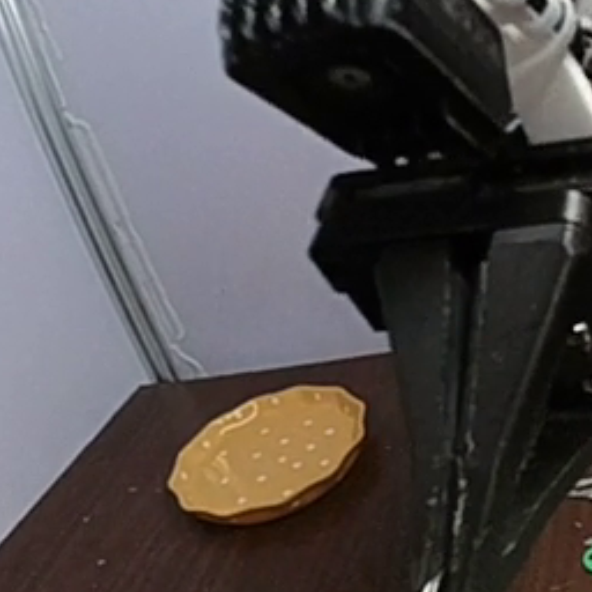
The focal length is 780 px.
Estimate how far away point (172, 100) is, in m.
0.88
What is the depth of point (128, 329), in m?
1.01
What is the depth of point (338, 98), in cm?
13.6
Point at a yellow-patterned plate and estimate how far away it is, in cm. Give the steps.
Location: (274, 454)
Edges: (182, 505), (362, 405)
Apparent size = sqrt((362 - 182)^2 + (505 - 405)^2) = 206 px
Physical size ≈ 19.3 cm
Depth = focal length * physical size / apparent size = 780 * 19.3 / 206 = 73.1 cm
